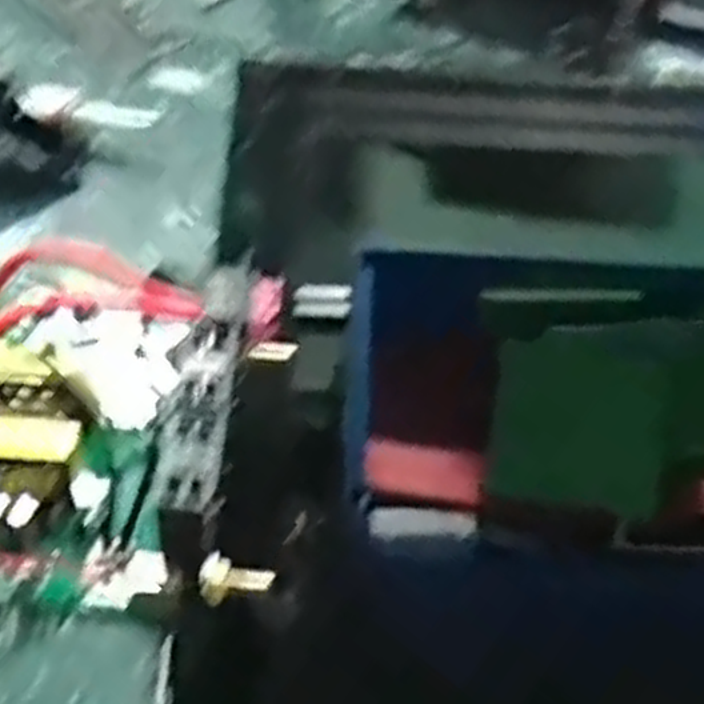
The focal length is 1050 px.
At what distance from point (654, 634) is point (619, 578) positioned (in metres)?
0.061

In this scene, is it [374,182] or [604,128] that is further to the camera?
[374,182]

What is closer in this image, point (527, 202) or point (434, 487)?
point (434, 487)

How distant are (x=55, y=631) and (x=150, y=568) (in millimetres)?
41

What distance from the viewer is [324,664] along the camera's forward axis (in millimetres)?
1102

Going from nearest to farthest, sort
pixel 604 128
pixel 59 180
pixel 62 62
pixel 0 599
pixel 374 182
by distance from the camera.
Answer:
pixel 0 599, pixel 59 180, pixel 62 62, pixel 604 128, pixel 374 182

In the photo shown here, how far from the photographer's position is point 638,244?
1525mm

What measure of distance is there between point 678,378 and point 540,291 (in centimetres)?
17.0

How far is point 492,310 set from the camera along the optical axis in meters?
1.121

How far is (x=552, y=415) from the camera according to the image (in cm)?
107.5

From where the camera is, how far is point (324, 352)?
4.097ft

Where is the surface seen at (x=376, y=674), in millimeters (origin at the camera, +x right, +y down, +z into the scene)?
(26, 341, 1103)

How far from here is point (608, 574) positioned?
40.87 inches

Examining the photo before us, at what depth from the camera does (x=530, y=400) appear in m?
1.072

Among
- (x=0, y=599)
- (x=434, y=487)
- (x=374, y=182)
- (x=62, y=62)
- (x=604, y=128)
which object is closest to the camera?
(x=0, y=599)

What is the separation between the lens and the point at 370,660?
1104mm

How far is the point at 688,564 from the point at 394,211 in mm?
670

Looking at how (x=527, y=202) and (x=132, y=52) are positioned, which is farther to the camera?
(x=527, y=202)

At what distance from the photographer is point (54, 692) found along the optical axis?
0.365 metres

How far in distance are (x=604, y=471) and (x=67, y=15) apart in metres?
0.719

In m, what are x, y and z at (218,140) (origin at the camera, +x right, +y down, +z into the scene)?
(-0.067, -0.105, 0.524)

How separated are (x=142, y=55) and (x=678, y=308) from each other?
733mm

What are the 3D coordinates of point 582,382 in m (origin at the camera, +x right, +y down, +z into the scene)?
(0.233, 0.031, 1.082)
